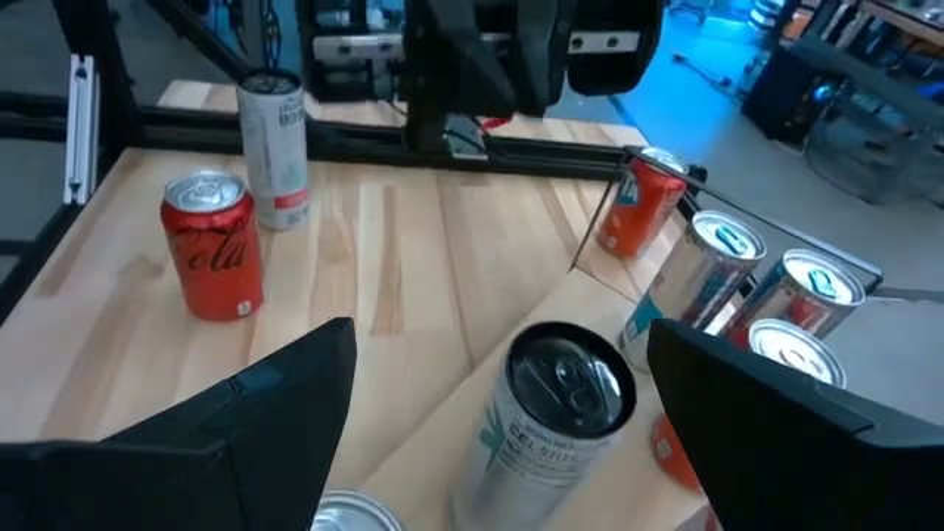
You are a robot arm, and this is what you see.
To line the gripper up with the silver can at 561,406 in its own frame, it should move 25mm to the right and 60mm down.
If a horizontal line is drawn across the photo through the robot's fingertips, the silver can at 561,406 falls below it.
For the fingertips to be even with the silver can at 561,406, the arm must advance 56mm.
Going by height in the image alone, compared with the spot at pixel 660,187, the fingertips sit lower.
